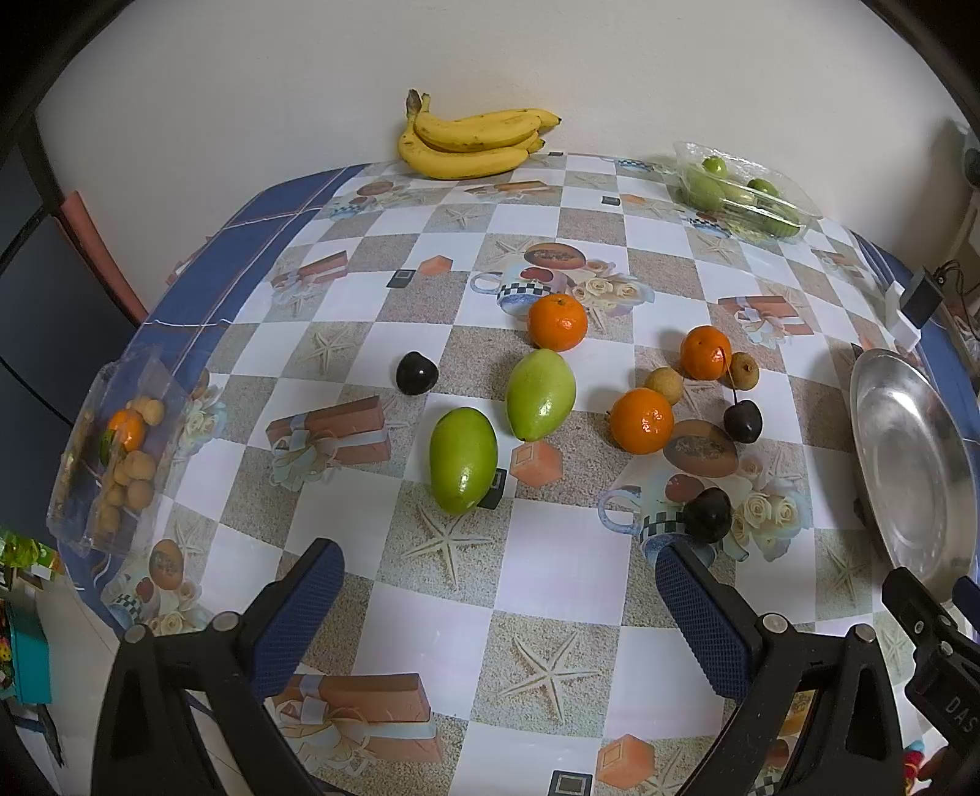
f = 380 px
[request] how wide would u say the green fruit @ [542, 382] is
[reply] 38 mm
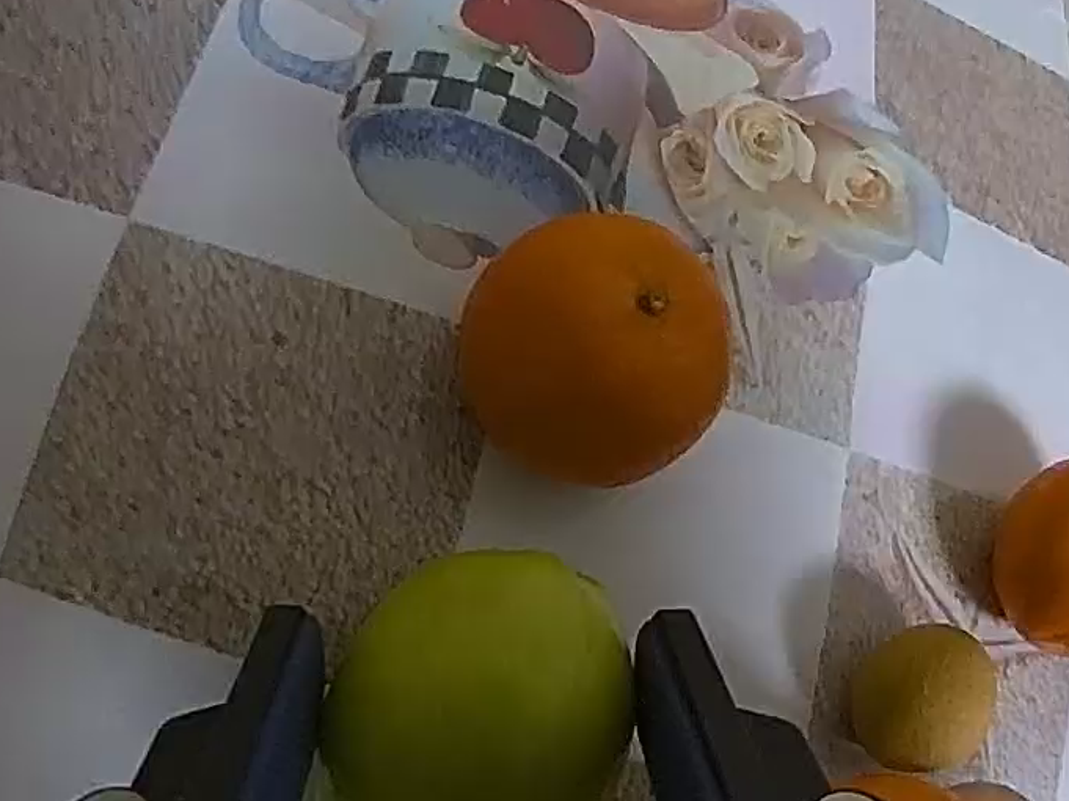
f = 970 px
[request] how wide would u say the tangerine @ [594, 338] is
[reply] 39 mm
